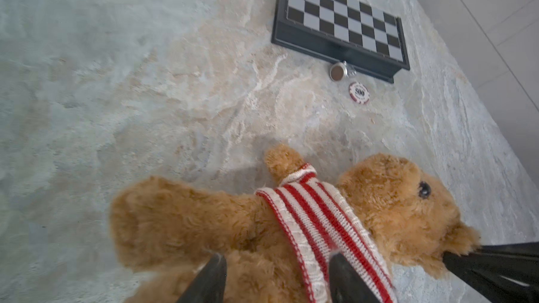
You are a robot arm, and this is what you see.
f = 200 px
Q: versus the teddy bear, is the poker chip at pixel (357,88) farther or closer in camera depth?
A: farther
Q: The gripper should back off from the chessboard at pixel (327,25); which way should it move sideways?
A: left
Q: Would getting the chessboard at pixel (327,25) to the red-and-white striped sweater at pixel (323,228) involve moving it closer to the camera or farther from the camera?
A: closer
Q: On screen, must the red-and-white striped sweater at pixel (323,228) move down or up to reach the chessboard at pixel (327,25)?
A: up
Q: Tell me: right or left, which way does the teddy bear have to move to be centred across the width of the photo?
A: left
